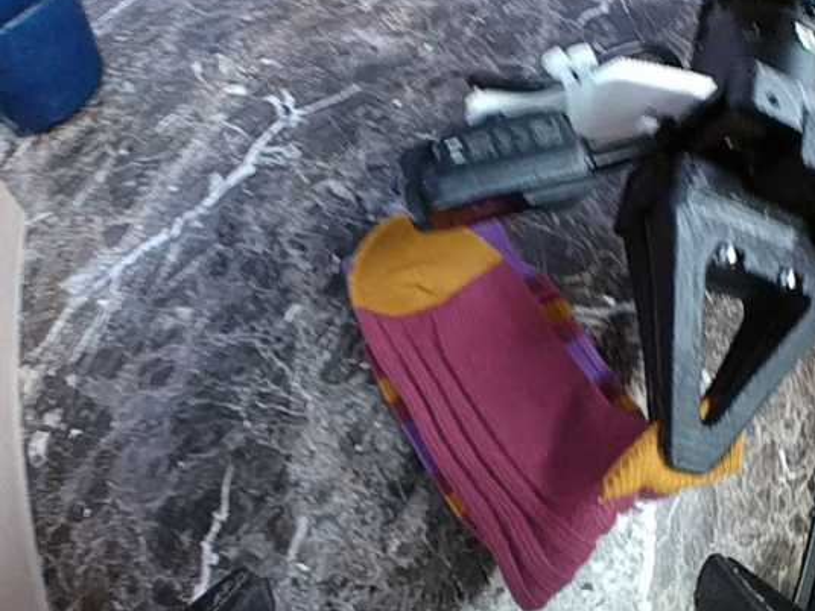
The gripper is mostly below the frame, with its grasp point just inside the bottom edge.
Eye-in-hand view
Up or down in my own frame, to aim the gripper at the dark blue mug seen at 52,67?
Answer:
up
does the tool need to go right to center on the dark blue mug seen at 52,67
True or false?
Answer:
false
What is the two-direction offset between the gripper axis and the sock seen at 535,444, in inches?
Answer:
right: 0.8 in and down: 1.1 in
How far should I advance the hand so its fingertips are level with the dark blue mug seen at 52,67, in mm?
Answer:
about 194 mm
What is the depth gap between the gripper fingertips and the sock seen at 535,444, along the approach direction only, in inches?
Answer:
about 3.4 in
